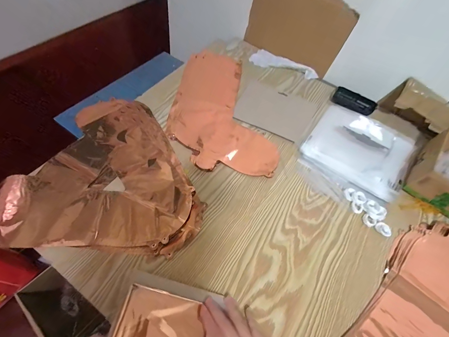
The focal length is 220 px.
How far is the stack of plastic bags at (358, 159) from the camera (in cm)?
53.2
